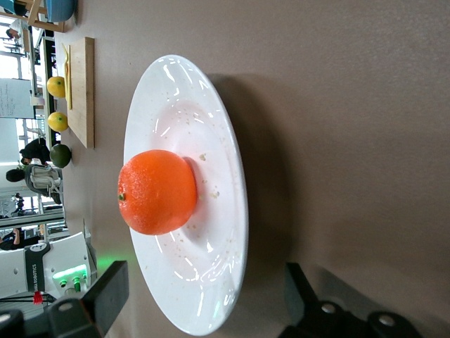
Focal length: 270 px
> If horizontal pixel positions are counted from the image's left edge, is the orange seen at (157, 190)'s value larger or smaller than the gripper's?
smaller
> Would pulling the orange seen at (157, 190) to the right bring it closer to the centre of the photo?
yes
